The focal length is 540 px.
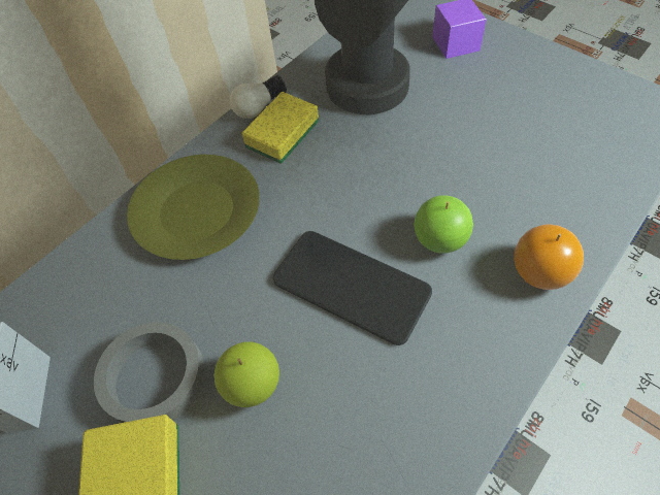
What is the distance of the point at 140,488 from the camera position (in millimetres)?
456

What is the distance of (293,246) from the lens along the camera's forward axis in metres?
0.610

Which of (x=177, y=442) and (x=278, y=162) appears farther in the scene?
(x=278, y=162)

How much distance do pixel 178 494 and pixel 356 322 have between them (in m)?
0.224

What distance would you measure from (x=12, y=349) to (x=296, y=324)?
260 millimetres

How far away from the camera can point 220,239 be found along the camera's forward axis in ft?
2.018

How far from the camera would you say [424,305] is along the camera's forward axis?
559 millimetres

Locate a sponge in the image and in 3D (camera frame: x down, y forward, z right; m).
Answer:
[281, 127], at (-0.151, 0.684, -0.061)

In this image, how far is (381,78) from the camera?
70.5 cm

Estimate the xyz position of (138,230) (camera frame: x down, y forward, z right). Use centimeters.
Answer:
(-2.0, 62.6, -21.7)

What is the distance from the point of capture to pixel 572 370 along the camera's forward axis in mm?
1165

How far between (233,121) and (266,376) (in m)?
0.383

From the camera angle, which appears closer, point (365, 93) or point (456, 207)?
point (456, 207)

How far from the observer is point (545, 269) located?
0.526m

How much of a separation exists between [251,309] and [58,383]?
0.200 m

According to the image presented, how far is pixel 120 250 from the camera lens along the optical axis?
63.1 cm

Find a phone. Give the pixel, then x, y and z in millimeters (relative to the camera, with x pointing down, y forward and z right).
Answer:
[354, 287], at (42, 576, 26)

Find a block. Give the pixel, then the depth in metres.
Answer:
(458, 28), 0.738 metres

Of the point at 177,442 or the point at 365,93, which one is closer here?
the point at 177,442

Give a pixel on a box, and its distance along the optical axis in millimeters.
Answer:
[0, 378], 477 millimeters

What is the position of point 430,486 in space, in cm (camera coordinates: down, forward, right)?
(21.0, 47.3, 8.9)
